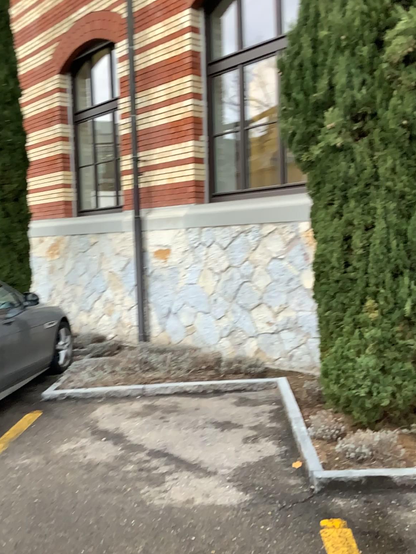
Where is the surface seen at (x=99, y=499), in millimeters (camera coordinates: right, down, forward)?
(-633, 1302, 3332)

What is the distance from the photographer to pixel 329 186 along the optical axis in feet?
11.6

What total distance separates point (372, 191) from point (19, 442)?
3188mm

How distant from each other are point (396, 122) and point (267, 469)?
87.0 inches

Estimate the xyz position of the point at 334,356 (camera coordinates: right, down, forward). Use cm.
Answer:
(81, 51, 367)

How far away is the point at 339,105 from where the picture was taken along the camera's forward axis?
338cm

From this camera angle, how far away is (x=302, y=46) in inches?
143

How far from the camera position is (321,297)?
12.5 feet

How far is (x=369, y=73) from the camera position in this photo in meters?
3.30

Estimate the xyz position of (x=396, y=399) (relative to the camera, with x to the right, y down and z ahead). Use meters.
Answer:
(1.15, 0.75, 3.53)

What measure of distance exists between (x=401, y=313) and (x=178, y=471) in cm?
171

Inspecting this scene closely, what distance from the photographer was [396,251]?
3370 millimetres

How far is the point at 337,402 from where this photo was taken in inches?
148

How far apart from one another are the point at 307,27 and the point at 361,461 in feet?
8.81

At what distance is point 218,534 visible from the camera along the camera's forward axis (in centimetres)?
286

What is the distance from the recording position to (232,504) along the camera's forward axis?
10.4ft
